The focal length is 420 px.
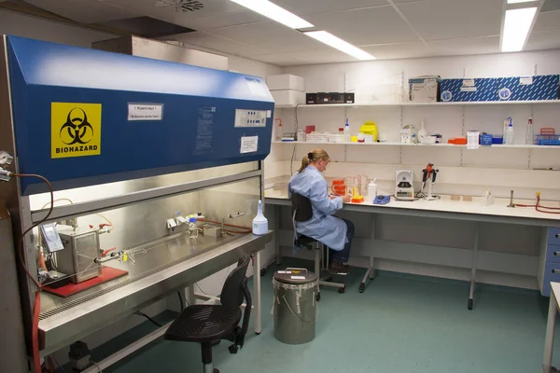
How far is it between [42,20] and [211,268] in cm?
160

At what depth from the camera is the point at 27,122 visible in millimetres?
1396

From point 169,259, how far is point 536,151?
3309 millimetres

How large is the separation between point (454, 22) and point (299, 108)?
230 cm

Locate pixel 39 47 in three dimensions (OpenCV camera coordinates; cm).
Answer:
(-85, -50, 148)

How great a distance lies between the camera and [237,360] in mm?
2711

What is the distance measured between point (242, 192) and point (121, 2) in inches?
54.7

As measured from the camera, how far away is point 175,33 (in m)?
2.79

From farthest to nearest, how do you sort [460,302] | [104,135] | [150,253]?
[460,302], [150,253], [104,135]

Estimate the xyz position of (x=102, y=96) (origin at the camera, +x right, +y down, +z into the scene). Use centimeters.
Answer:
(-69, -35, 161)

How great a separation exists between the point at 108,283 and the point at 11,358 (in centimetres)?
50

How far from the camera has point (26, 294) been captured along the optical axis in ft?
5.03

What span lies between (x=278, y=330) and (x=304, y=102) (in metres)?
2.45

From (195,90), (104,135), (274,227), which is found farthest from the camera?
(274,227)

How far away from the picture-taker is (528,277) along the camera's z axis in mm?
3838

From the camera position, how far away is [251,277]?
410cm

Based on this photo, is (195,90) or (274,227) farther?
(274,227)

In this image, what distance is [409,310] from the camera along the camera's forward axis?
3.44 metres

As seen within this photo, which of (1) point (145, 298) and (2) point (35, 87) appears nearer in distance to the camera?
(2) point (35, 87)

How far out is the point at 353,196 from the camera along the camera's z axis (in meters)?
3.90

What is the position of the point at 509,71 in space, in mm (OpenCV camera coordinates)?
(2059, -1036, 3736)

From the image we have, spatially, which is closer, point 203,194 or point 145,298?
point 145,298

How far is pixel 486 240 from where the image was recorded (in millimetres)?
3982
